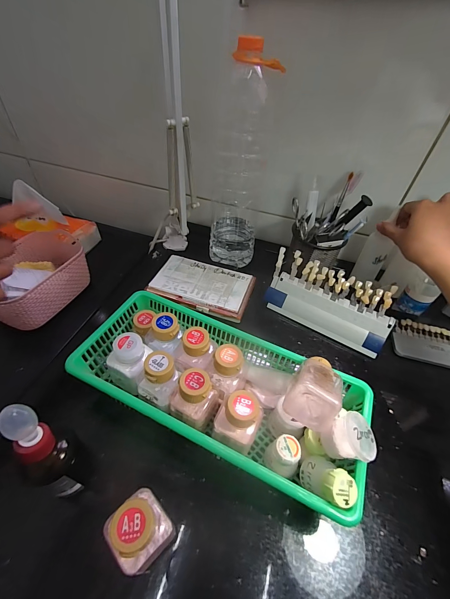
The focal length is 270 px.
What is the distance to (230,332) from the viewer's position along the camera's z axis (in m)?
0.331

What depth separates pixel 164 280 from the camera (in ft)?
1.411

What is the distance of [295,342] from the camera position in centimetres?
39.4

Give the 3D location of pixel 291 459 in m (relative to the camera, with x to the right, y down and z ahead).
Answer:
(0.059, 0.143, 0.245)

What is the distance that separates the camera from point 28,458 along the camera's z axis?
0.192m

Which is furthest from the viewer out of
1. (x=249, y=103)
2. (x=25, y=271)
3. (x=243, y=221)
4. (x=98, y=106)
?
(x=98, y=106)

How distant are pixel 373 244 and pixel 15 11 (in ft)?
2.670

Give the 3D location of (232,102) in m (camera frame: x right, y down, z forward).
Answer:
(0.010, -0.257, 0.356)

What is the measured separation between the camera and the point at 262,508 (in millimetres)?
256

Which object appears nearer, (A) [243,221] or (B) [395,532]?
(B) [395,532]

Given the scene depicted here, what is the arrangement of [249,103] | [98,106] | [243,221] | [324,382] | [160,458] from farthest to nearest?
[98,106]
[243,221]
[249,103]
[160,458]
[324,382]

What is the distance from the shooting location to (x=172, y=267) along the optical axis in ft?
1.486

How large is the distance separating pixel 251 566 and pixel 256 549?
0.012 m

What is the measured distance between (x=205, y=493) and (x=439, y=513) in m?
0.224

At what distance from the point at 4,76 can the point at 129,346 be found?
0.669m

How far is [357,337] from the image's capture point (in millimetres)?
385

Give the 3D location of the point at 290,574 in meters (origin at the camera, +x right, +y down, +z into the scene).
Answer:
(0.054, 0.227, 0.226)

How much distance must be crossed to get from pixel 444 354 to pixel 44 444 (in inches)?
18.43

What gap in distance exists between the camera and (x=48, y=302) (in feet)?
1.459

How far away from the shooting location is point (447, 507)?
26.4cm

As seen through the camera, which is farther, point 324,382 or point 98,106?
point 98,106

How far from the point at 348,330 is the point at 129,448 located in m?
0.315

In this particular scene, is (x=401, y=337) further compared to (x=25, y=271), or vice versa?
(x=25, y=271)
